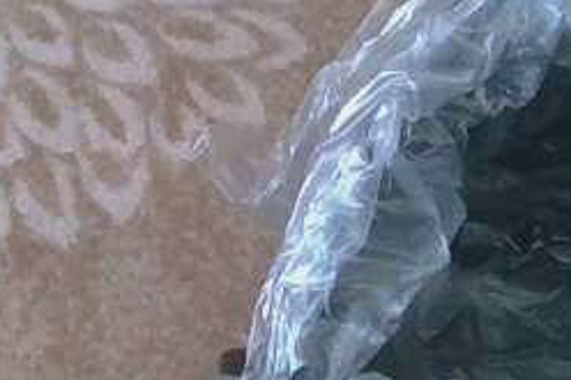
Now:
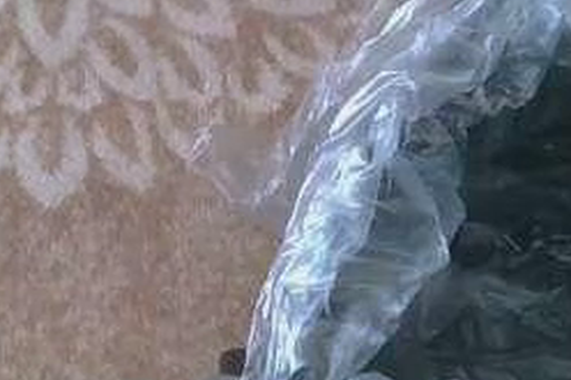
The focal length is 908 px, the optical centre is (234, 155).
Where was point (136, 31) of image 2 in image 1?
[58, 81]
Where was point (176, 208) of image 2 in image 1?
[100, 262]
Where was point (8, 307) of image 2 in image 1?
out of view
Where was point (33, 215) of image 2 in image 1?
out of view
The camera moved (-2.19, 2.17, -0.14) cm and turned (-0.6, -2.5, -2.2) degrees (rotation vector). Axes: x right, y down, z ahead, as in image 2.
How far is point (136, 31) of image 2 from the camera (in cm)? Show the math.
In image 1: (58, 81)
Lens distortion: small
With the camera's turn undone = (58, 81) rotated by (0.6, 2.5, 2.2) degrees = (102, 66)
Shift in y = 66 - 31 = 35 px
Pixels from centre = 66 - 155 = -89 px
Depth = (focal length * move down - pixels from centre * move ahead) / shift = (908 * 2.17 - (-89) * (-0.14)) / 35 = (1970.36 - 12.46) / 35 = 1957.9 / 35 = 55.9 cm
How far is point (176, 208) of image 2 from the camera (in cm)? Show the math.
In image 1: (100, 262)
Lens distortion: small
With the camera's turn undone = (100, 262) rotated by (0.6, 2.5, 2.2) degrees = (137, 247)
Shift in x = 137 - 176 = -39 px
Pixels from centre = 137 - 234 = -97 px
Depth = (focal length * move right - pixels from centre * move ahead) / shift = (908 * (-2.19) - (-97) * (-0.14)) / (-39) = (-1988.52 - 13.58) / (-39) = -2002.1 / (-39) = 51.3 cm
